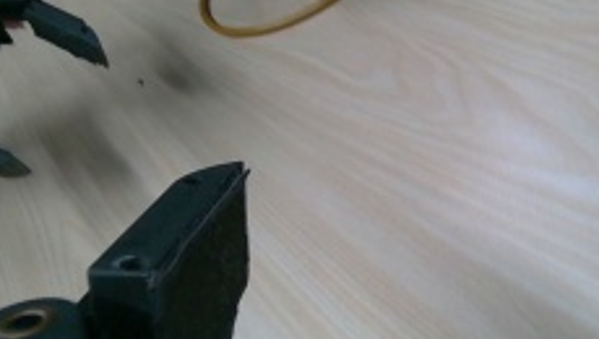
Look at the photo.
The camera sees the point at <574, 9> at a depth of 231 mm.
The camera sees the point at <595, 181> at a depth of 183 mm.
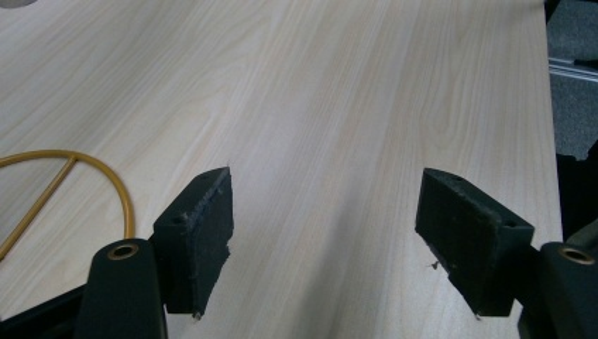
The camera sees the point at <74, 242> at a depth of 176 mm.
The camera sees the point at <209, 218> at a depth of 81 mm.
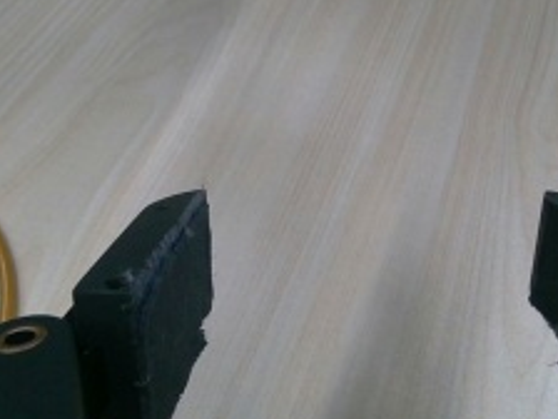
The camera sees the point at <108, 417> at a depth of 76 mm.
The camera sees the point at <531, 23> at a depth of 236 mm.
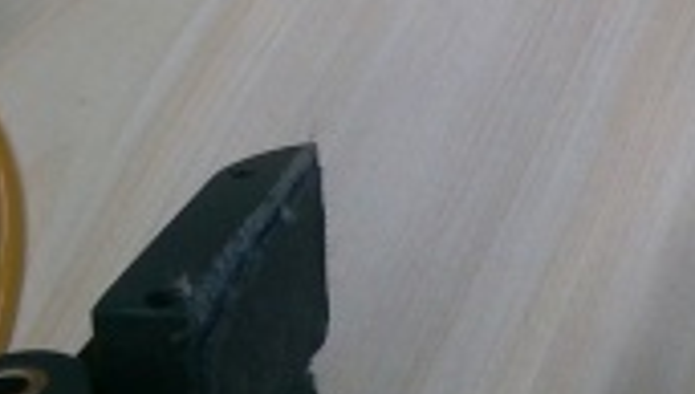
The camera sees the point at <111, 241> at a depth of 177 mm.
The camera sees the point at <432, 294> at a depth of 158 mm.
